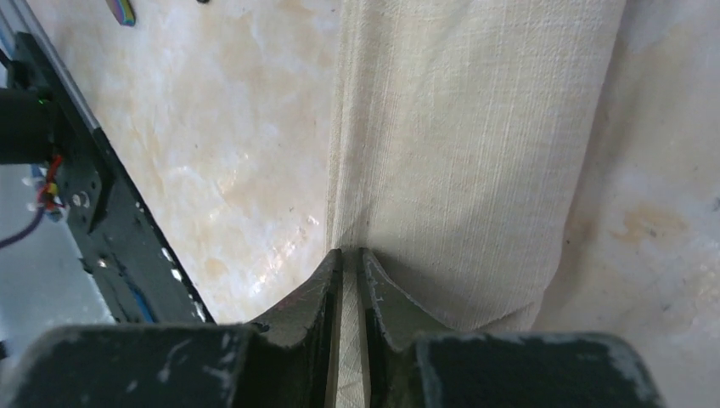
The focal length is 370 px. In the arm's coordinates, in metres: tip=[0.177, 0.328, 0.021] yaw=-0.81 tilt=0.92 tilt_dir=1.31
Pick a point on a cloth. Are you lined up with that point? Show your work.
Cloth: pixel (469, 80)
Going straight down, the gripper lands at: (355, 255)
Gap right in the picture ≈ 0.046 m
Gap up in the picture ≈ 0.064 m
Picture right, in the arm's axes = (cos(yaw), sin(yaw)) = (cos(-0.81), sin(-0.81)) = (0.689, -0.724)
Picture up, in the arm's axes = (-sin(yaw), cos(yaw)) = (0.724, 0.689)
Move = gap right · picture right + gap up · picture up = 0.046 · (0.689, -0.724) + 0.064 · (0.724, 0.689) = (0.078, 0.011) m
New position = tip + move = (0.177, 0.328) + (0.078, 0.011) = (0.255, 0.339) m
Distance to move = √(0.078² + 0.011²) = 0.079 m
Lined up (within 0.02 m)? 0.079 ≥ 0.02, so no
